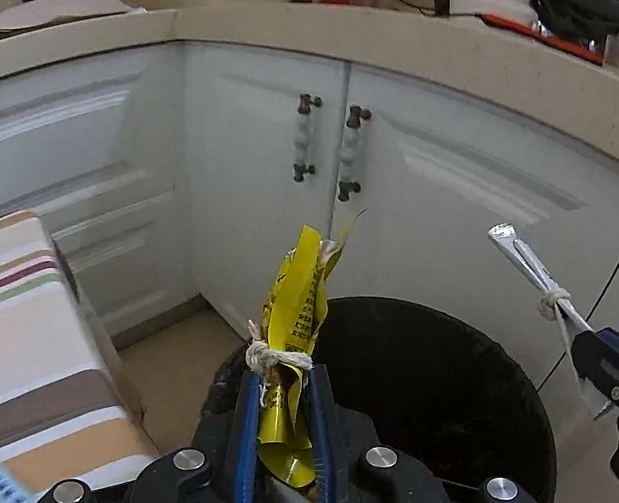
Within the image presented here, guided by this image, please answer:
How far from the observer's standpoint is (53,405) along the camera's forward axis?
0.16 meters

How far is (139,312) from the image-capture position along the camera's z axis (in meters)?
0.89

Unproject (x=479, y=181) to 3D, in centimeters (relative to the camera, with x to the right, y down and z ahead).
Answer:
(16.6, -7.0, 35.8)

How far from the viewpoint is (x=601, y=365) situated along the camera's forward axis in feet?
0.40

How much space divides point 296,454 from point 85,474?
0.10 meters

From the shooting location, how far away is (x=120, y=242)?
0.76 m

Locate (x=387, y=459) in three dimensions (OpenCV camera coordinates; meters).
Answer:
(0.017, 0.043, 0.072)

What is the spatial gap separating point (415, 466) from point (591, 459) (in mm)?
437

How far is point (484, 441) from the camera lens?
0.32m

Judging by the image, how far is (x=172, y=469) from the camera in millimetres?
67

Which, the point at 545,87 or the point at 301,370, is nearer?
the point at 301,370

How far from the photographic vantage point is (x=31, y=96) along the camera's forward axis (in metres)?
0.49

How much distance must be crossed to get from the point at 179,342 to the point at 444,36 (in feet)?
2.96

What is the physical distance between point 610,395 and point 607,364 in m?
0.01

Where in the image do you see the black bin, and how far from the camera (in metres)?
(440, 369), 0.355 metres

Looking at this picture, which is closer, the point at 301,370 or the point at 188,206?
the point at 301,370

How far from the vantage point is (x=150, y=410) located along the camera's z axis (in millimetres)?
788

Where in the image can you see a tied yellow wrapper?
[294, 328]

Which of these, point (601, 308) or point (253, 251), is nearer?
point (601, 308)
